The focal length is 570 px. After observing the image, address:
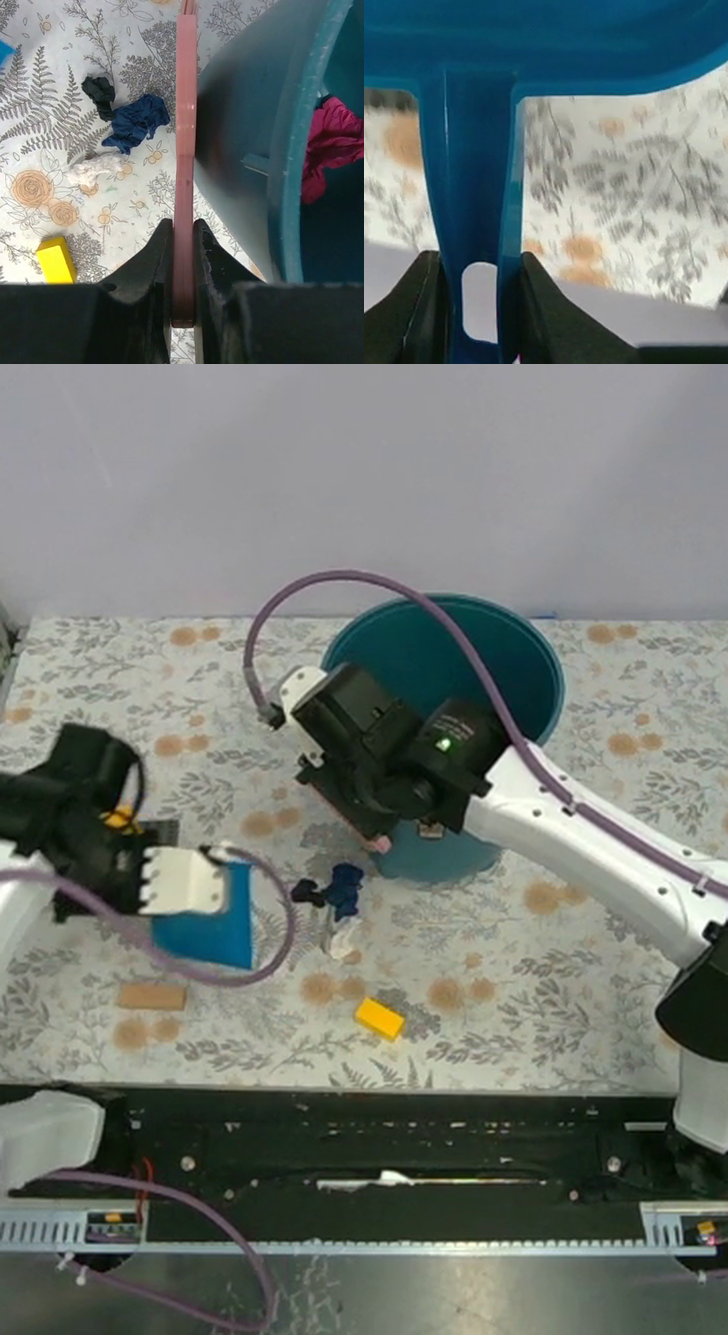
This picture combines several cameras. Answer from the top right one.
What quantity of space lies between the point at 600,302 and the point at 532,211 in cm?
13.8

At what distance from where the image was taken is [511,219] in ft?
0.40

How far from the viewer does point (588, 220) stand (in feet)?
1.30

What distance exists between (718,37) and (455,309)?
0.08m

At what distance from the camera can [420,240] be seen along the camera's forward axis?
1.475ft

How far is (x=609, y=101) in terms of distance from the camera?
0.32m

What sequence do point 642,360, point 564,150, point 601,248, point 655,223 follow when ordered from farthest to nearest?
1. point 601,248
2. point 655,223
3. point 564,150
4. point 642,360

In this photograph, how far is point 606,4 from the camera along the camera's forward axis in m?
0.12

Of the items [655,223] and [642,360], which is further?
[655,223]

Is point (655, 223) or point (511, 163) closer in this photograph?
point (511, 163)

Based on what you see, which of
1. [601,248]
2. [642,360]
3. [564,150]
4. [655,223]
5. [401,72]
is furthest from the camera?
[601,248]

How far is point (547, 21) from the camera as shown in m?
0.13

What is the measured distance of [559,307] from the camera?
0.10 metres

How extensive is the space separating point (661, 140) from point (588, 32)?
218 millimetres

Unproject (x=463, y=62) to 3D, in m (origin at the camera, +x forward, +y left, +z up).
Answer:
(0.120, 0.018, 0.025)

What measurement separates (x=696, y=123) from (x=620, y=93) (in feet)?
0.73

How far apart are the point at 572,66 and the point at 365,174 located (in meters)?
0.32

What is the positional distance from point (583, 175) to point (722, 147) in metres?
0.08

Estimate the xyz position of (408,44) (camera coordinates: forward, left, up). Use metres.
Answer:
(0.127, 0.031, 0.031)

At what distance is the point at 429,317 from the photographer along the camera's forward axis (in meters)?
0.11

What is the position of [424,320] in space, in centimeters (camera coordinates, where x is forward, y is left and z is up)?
(10.1, 2.2, -2.5)

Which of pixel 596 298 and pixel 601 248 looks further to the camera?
pixel 596 298

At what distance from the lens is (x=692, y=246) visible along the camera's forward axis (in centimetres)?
39.8
